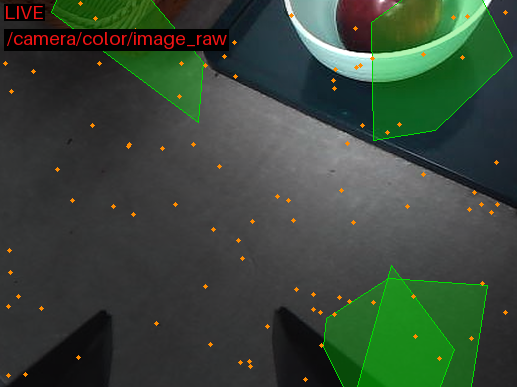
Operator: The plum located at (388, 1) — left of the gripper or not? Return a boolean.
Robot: false
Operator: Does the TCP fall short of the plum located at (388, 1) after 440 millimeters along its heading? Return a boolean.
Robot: false
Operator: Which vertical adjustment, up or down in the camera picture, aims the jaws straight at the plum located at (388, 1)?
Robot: up
